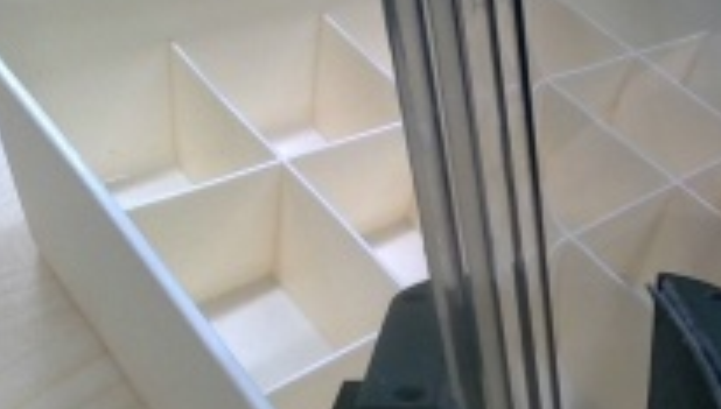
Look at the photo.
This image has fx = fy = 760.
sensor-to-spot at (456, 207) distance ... 7.1 centimeters.
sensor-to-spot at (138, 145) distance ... 26.7 centimeters.
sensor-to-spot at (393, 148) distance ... 25.0 centimeters.
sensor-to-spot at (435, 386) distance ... 7.4 centimeters.
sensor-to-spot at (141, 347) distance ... 18.7 centimeters.
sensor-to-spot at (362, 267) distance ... 20.6 centimeters.
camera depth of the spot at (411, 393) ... 7.5 centimeters.
